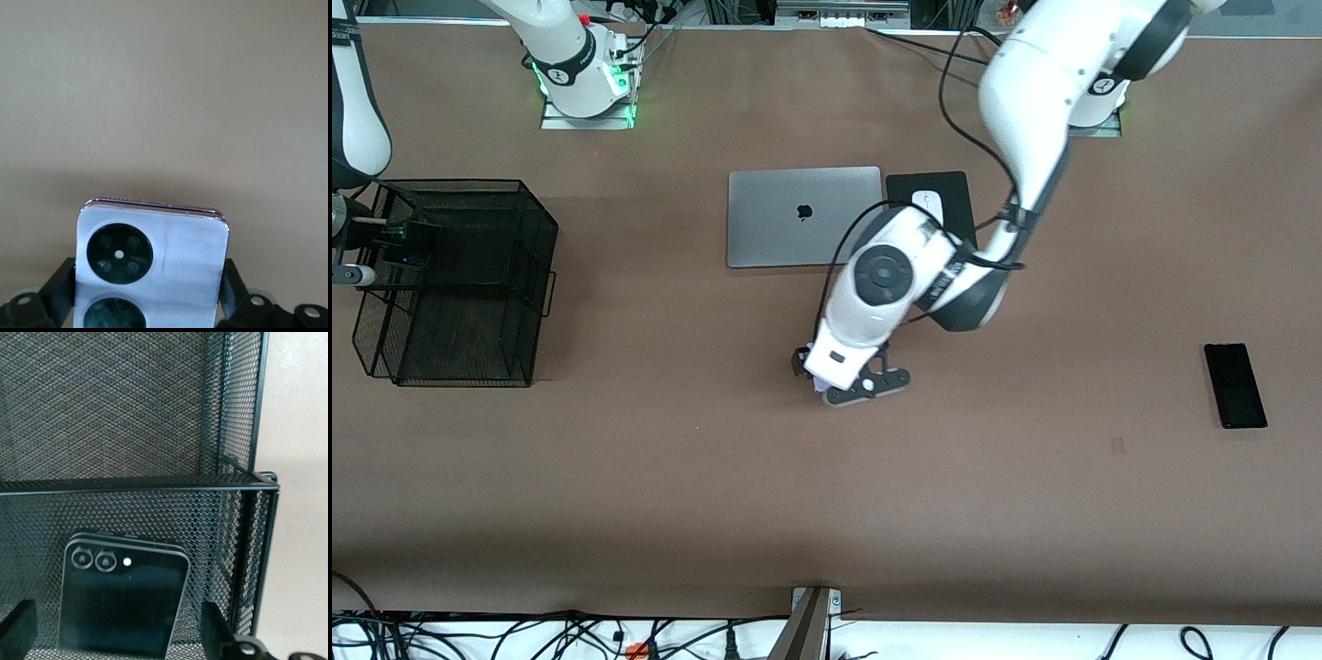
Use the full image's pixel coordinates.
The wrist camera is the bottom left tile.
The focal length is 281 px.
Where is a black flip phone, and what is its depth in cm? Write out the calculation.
Position in the image: (121, 601)
Opposite edges: (62, 589), (180, 602)
Size in pixels = √((180 − 62)² + (602 − 589)²) = 119 px
Actual size ≈ 7.4 cm
Depth = focal length × actual size ÷ size in pixels = 281 × 7.4 ÷ 119 = 17.5 cm
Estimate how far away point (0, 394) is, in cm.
25.3
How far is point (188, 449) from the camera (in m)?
0.277
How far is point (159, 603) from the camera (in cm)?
17.5
